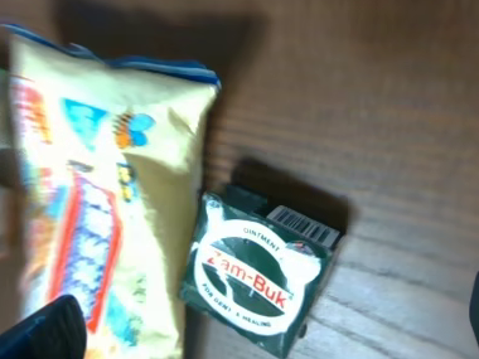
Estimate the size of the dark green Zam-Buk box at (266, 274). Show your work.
Physical size ≈ 6.2 cm
Opposite edges: (193, 242), (315, 296)
Size in pixels = √((315 − 193)² + (296 − 242)²) = 133 px
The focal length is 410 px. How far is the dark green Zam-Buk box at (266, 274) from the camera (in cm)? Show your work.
Depth = focal length × physical size ÷ size in pixels = 410 × 6.2 ÷ 133 = 19.1 cm
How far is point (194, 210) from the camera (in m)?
0.20
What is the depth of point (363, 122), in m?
0.17
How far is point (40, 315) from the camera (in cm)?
7.9
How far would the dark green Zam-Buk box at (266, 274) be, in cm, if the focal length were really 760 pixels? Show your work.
Depth = focal length × physical size ÷ size in pixels = 760 × 6.2 ÷ 133 = 35.4 cm
